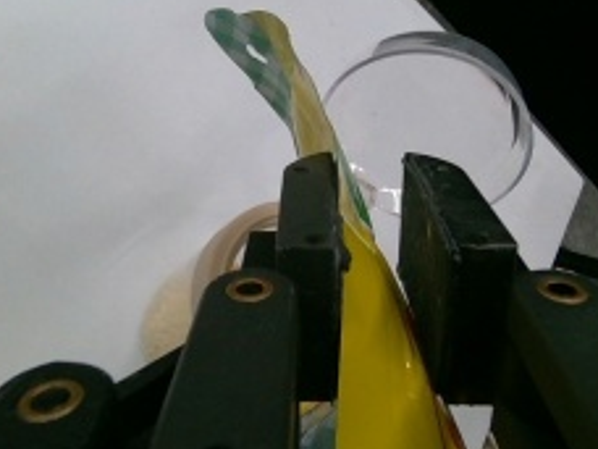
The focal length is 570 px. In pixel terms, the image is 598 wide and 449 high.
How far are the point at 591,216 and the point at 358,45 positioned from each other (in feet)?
4.284

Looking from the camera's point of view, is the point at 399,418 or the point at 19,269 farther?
the point at 19,269

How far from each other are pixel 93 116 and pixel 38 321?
112 millimetres

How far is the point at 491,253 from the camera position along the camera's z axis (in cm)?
7.7

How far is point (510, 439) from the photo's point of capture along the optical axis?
77 mm

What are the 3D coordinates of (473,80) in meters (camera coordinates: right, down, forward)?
(0.060, -0.050, 0.192)

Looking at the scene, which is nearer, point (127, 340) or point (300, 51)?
point (127, 340)

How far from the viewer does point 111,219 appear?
295mm

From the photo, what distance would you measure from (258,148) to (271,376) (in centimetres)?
29.9

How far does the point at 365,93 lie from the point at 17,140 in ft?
0.602

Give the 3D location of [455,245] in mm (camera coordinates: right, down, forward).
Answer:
(22, 3, 78)

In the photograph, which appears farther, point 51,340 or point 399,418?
point 51,340

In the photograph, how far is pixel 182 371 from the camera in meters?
0.062

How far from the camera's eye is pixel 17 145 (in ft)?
0.934

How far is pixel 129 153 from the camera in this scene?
311mm

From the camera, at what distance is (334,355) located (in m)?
0.083

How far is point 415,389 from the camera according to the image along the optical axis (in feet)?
0.280
